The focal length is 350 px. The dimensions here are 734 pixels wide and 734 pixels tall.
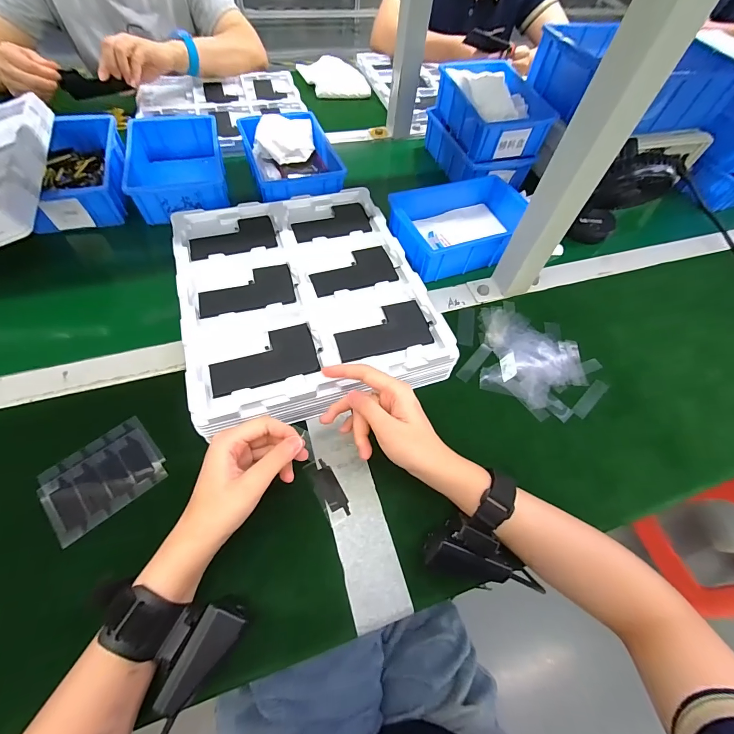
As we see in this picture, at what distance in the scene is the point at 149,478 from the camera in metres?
0.336

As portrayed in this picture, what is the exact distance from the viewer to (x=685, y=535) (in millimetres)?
1086

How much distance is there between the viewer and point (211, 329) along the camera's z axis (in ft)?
1.225

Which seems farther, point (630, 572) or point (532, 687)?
point (532, 687)

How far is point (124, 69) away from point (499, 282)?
0.729m

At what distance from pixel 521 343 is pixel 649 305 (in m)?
0.244

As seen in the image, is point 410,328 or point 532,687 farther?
point 532,687

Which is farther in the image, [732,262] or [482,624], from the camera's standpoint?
[482,624]

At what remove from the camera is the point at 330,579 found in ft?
0.992

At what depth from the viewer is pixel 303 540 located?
1.045ft

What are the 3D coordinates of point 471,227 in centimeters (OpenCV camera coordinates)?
(16.9, -22.5, 56.2)

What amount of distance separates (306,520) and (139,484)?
0.537ft

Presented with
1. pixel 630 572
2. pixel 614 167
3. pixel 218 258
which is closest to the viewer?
pixel 630 572

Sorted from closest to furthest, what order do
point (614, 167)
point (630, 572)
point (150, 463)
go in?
point (630, 572)
point (150, 463)
point (614, 167)

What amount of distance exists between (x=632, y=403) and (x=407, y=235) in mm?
354

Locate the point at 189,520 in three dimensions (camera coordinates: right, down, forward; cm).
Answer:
(-13.1, 11.4, 25.9)

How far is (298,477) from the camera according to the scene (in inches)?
13.57

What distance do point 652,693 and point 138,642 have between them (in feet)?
1.184

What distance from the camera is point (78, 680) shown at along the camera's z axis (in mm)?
224

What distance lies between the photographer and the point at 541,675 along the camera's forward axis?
33.61 inches

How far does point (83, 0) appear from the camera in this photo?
72.9 cm

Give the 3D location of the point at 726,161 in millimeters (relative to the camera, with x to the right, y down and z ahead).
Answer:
(615, -352, 598)

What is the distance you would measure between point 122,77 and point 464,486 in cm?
85.7
